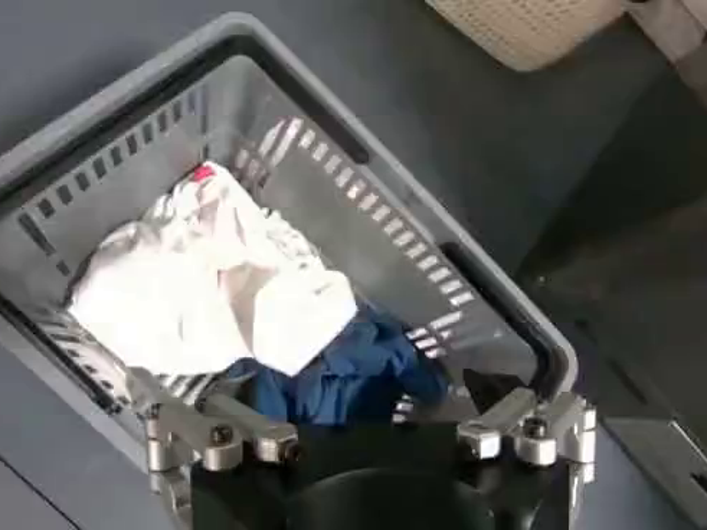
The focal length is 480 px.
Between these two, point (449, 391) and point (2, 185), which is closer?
point (2, 185)

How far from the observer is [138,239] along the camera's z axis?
413 mm

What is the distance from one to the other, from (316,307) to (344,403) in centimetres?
9.8

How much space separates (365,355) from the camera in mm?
470

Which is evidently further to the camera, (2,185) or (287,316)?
(287,316)

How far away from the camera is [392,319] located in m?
0.501

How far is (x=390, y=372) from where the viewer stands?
47.5 cm

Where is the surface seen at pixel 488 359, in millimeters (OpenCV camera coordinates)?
(131, 91, 462)

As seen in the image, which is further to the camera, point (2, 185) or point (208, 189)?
point (208, 189)

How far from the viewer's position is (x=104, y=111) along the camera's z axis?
13.77 inches

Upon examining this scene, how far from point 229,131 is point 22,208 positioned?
19.3 centimetres

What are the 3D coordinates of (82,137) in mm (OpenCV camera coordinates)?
(-203, -95, 348)

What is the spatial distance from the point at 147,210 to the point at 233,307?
12.2cm

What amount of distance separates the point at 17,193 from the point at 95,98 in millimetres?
87

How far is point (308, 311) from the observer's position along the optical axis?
0.444 meters

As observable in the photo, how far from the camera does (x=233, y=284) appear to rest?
1.425ft

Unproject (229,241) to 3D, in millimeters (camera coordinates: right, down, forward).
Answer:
(-117, -22, 444)

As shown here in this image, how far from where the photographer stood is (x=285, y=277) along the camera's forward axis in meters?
0.441

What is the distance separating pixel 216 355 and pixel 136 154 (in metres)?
0.185

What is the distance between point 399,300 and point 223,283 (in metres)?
0.176

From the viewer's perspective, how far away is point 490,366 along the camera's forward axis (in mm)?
466
